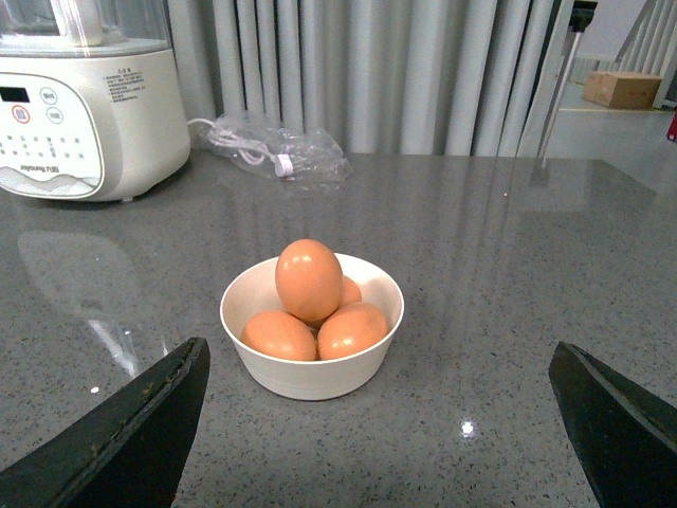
**Compute the depth of the round white bowl at x=308, y=375 in camera coordinates. I need it in centimetres.**
Depth: 23.7 cm.

**Compute the depth of the spot at pixel x=351, y=476 in camera coordinates. I need it in centimetres.**
Depth: 22.0 cm.

**Compute the depth of the spot at pixel x=507, y=339 in camera coordinates. I need it in centimetres.**
Depth: 31.7 cm.

**Compute the depth of the spot at pixel x=449, y=57 in camera coordinates. I need it in centimetres.**
Depth: 66.6 cm.

**Compute the depth of the spot at pixel x=310, y=30 in camera coordinates. I need it in centimetres.**
Depth: 62.0 cm.

